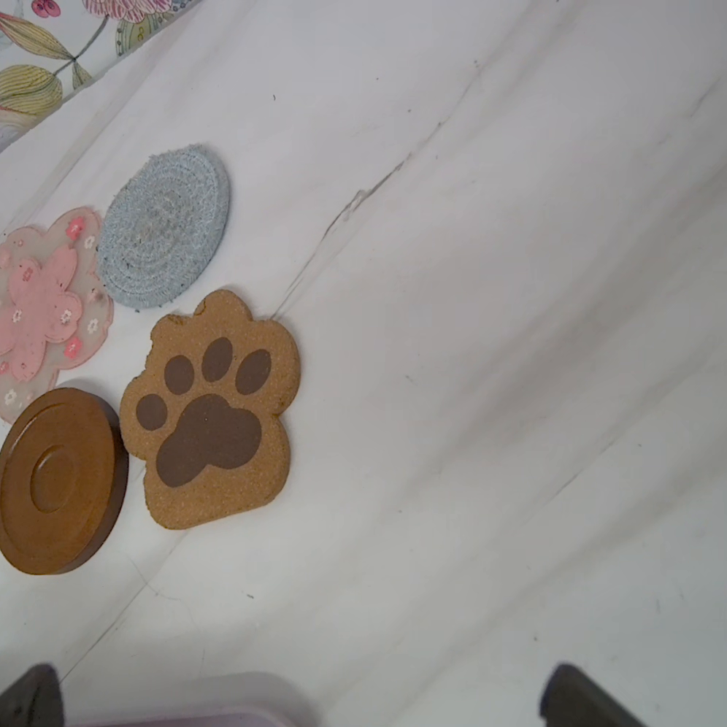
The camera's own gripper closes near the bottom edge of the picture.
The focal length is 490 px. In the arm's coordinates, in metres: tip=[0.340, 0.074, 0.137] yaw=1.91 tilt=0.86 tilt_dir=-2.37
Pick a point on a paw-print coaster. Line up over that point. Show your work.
Paw-print coaster: pixel (210, 393)
Where the gripper would land: (424, 626)
Gap right in the picture ≈ -0.107 m
Gap up in the picture ≈ 0.109 m
Picture right, in the arm's axes = (cos(yaw), sin(yaw)) = (cos(1.91), sin(1.91)) = (-0.333, 0.943)
Picture up, in the arm's axes = (-sin(yaw), cos(yaw)) = (-0.943, -0.333)
Move = gap right × picture right + gap up × picture up = -0.107 × (-0.333, 0.943) + 0.109 × (-0.943, -0.333) = (-0.067, -0.137) m
New position = tip + move = (0.340, 0.074) + (-0.067, -0.137) = (0.273, -0.063) m
Length of the move = √((-0.067)² + (-0.137)²) = 0.153 m
Lined up already (within 0.02 m)? 0.153 ≥ 0.02, so no
